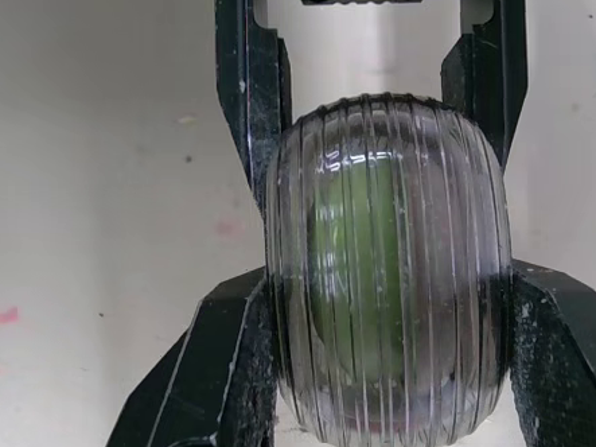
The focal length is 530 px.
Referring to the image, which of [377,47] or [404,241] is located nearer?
[404,241]

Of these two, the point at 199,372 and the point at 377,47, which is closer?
the point at 199,372

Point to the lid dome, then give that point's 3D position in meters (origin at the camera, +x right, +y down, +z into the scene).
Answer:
(385, 318), at (0.014, 0.015, 0.082)

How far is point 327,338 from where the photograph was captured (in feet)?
0.281

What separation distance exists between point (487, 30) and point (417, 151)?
0.129ft

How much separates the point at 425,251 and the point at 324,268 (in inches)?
0.65

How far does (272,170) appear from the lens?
0.336 ft

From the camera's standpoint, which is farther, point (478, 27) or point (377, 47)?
point (377, 47)

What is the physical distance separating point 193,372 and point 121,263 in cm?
13.6

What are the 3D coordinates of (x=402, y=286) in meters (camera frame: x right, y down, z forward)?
(0.017, 0.010, 0.082)

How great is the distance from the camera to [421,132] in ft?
0.297

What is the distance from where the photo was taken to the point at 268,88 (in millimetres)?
112

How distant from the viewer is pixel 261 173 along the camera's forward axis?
108 mm

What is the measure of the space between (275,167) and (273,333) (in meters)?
0.031

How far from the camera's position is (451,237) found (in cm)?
8.4

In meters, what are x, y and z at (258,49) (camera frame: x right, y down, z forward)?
(-0.008, -0.037, 0.114)

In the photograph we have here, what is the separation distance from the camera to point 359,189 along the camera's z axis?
0.279ft

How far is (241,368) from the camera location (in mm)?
70
